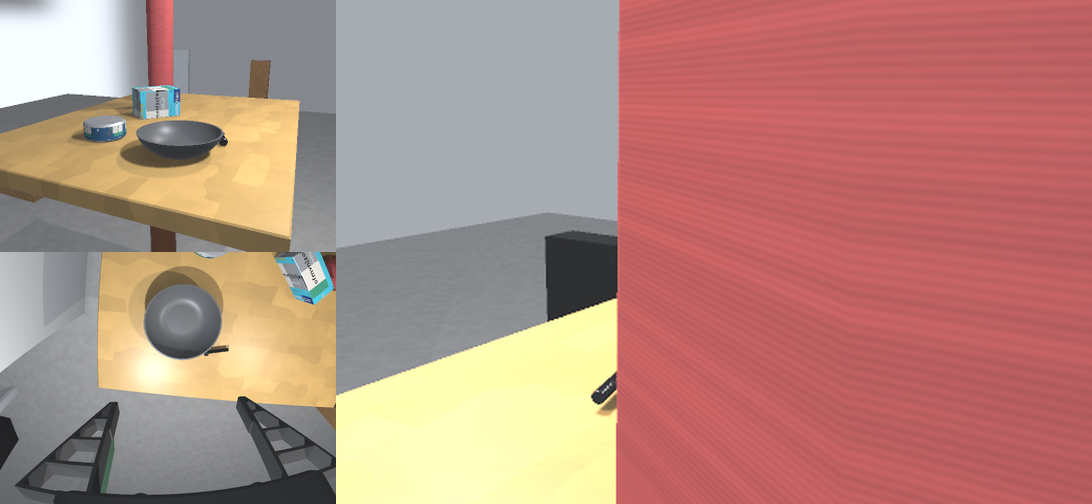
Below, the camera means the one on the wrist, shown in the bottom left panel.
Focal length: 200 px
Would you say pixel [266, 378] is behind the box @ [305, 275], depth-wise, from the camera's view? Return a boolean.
true

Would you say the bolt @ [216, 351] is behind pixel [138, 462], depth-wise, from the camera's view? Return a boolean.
false

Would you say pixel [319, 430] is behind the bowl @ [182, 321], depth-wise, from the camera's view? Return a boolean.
true

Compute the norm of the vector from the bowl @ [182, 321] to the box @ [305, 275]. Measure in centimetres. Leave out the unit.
26.8

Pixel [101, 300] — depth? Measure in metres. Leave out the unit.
0.372

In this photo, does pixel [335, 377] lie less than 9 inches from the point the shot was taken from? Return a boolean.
false

